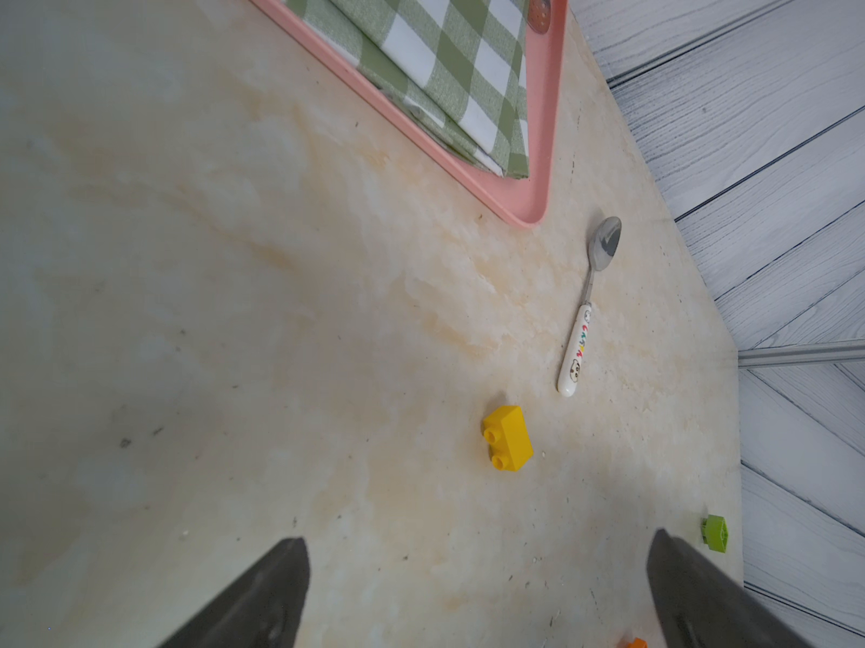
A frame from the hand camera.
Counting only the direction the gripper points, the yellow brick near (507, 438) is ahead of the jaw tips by 10.4 cm.
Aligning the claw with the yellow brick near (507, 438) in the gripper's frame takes 2.1 cm to the right and 5.4 cm down.
